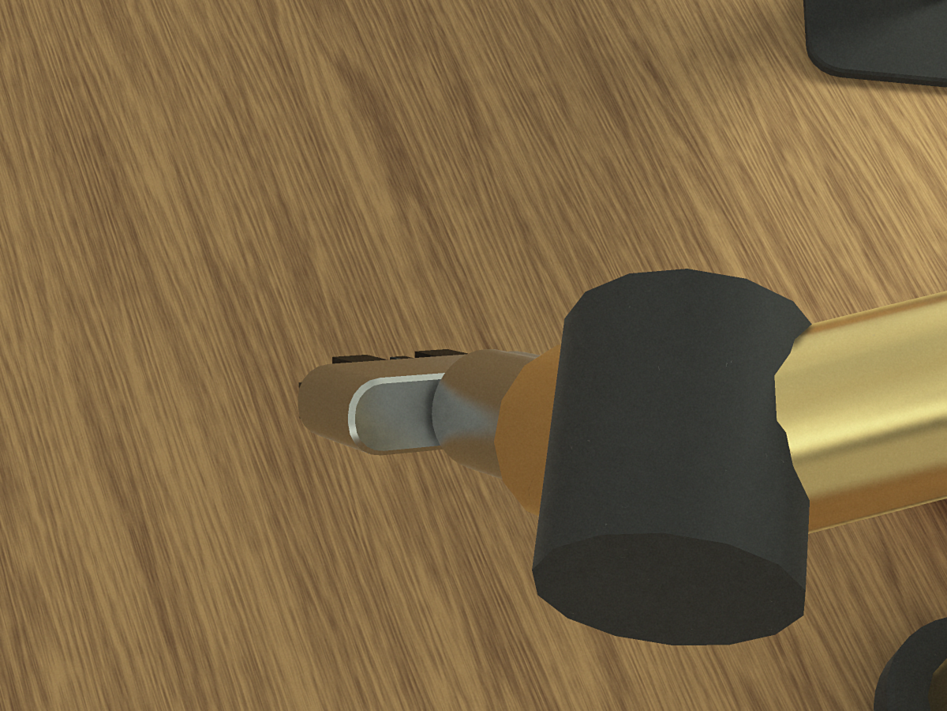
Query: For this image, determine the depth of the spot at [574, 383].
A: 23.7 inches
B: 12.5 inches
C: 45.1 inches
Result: A
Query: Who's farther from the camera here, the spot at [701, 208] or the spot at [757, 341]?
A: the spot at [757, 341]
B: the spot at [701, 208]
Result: B
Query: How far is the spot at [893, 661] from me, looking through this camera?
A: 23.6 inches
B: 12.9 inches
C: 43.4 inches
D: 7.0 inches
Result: C
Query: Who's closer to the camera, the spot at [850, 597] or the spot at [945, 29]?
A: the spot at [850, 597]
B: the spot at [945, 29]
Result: A
